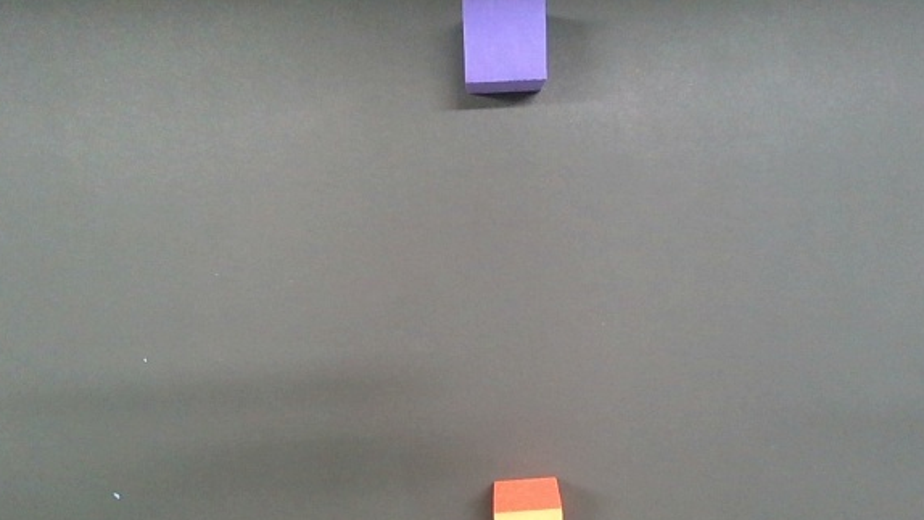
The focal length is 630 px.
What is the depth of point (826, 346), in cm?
55.8
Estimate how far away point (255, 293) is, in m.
0.569
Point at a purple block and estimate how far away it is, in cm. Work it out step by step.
Position in the image: (503, 26)
Endpoints: (465, 45), (547, 41)
Size in pixels = √((547 − 465)² + (45 − 41)²) = 82 px
True size ≈ 6.0 cm
Depth = focal length × true size ÷ size in pixels = 630 × 6.0 ÷ 82 = 46.1 cm
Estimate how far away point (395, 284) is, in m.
0.562
